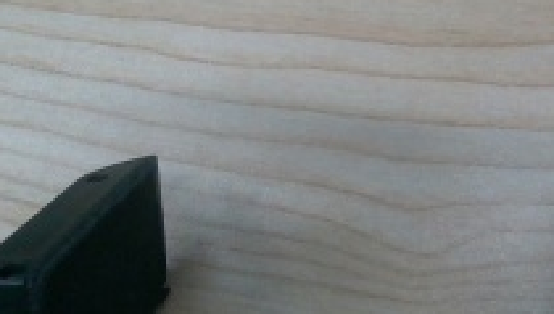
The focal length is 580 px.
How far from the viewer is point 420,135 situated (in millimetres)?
113

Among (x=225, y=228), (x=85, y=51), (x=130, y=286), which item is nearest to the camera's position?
(x=130, y=286)

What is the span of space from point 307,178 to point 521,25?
2.36 inches

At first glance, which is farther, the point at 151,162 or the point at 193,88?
the point at 193,88

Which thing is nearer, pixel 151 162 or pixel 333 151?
pixel 151 162

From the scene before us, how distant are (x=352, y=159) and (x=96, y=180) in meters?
0.049

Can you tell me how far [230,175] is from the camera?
113mm

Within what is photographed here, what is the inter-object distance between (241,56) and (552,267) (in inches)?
2.99

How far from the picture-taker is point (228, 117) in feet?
0.392

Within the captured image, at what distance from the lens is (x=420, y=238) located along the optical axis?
10.3cm

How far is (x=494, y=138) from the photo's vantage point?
11.1cm

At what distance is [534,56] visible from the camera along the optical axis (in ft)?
0.390

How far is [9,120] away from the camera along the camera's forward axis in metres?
0.125

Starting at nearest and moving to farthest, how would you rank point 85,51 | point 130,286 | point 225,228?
point 130,286
point 225,228
point 85,51

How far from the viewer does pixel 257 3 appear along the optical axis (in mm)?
133

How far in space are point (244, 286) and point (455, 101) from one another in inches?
2.21

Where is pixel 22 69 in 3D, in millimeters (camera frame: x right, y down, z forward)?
(-55, -19, 131)

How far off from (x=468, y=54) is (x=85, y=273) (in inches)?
3.50

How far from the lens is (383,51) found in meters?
0.123

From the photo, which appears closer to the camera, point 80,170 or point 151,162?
point 151,162

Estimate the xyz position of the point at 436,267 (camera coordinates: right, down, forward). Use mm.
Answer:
(29, 20, 101)

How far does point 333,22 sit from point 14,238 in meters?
0.083

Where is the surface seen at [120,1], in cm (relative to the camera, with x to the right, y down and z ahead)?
(-3.6, -3.6, 13.8)
